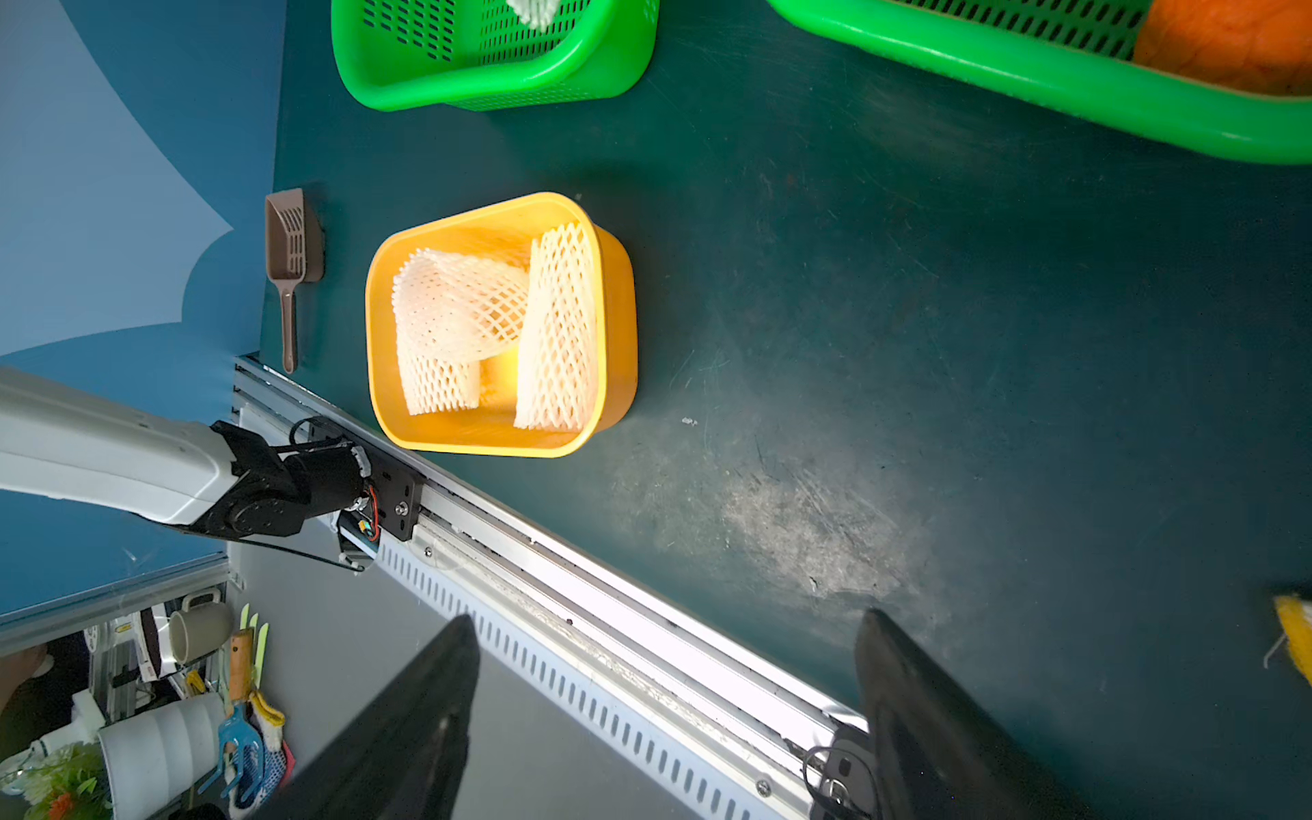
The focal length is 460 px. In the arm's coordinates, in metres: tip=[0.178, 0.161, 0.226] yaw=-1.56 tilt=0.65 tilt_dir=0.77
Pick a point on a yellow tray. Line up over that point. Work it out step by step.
Yellow tray: pixel (494, 231)
Going straight down, the gripper lands at: (822, 468)
Offset right in the picture ≈ -0.232 m
Offset up in the picture ≈ 0.156 m
Picture right, in the arm's axes = (cos(yaw), sin(yaw)) = (cos(-1.56), sin(-1.56)) = (0.011, -1.000)
Picture up, in the arm's axes = (-sin(yaw), cos(yaw)) = (1.000, 0.011)
Move = offset right · picture right + offset up · picture up = -0.232 · (0.011, -1.000) + 0.156 · (1.000, 0.011) = (0.153, 0.234) m
Goal = tip + move = (0.178, 0.161) + (0.153, 0.234) = (0.331, 0.395) m
Length of the move = √(0.153² + 0.234²) = 0.280 m
Lined up before the move (within 0.02 m)? 0.280 ≥ 0.02, so no
